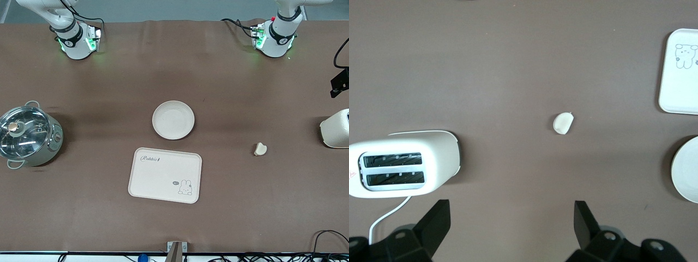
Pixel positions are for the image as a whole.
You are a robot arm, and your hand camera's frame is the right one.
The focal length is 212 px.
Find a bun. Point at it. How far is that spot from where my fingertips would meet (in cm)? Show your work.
Where the fingertips would meet: at (512, 213), depth ~ 16.4 cm
Bun: at (562, 123), depth ~ 58.5 cm
Forward = object depth - fingertip depth = 58.5 - 16.4 = 42.1 cm
Right of the fingertips ~ 11.3 cm
Down from the fingertips ~ -9.1 cm
Total distance = sqrt(forward**2 + right**2 + down**2) = sqrt(42.1**2 + 11.3**2 + (-9.1)**2) = 44.5 cm
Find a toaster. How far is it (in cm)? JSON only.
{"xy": [400, 170], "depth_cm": 48.9}
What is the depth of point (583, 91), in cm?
58.7
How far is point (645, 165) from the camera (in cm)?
60.7
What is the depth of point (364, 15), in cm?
57.6
